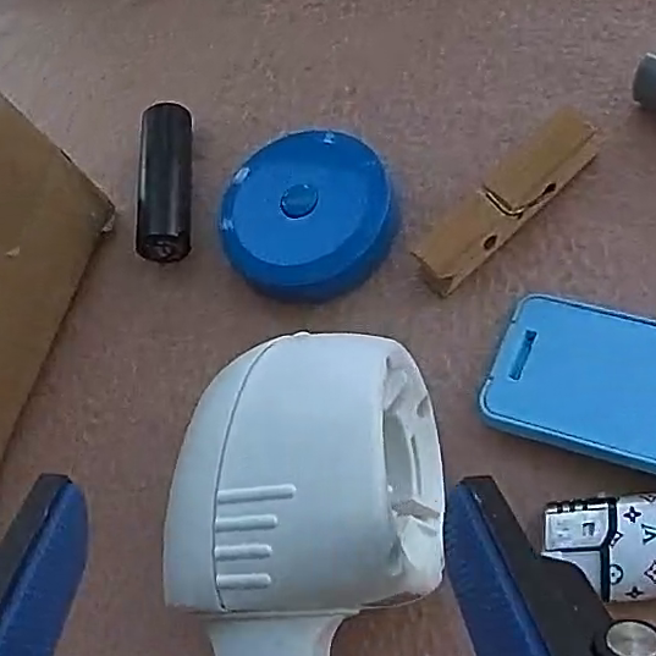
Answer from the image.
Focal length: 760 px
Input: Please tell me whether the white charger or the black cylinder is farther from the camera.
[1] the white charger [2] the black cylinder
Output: 2
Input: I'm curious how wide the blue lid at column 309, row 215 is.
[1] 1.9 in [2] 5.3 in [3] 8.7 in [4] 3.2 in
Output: 1
